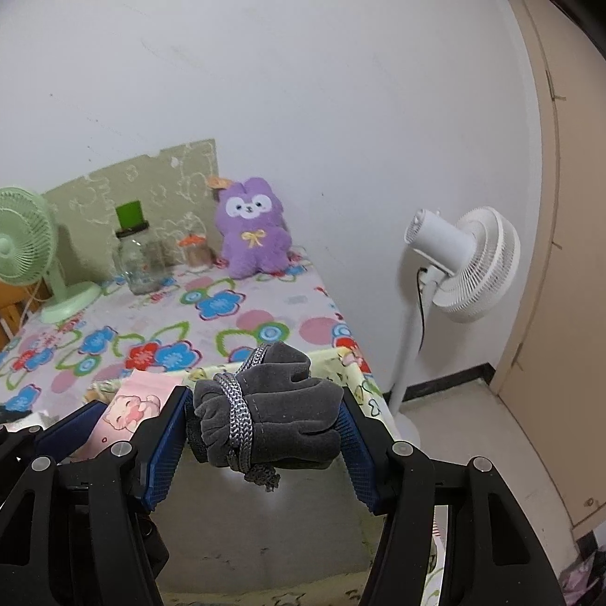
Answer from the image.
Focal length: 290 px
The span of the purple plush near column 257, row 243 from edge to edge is 12.4 cm.
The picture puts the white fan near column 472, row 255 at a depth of 48.8 cm.
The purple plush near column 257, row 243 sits 52.2 cm from the camera.
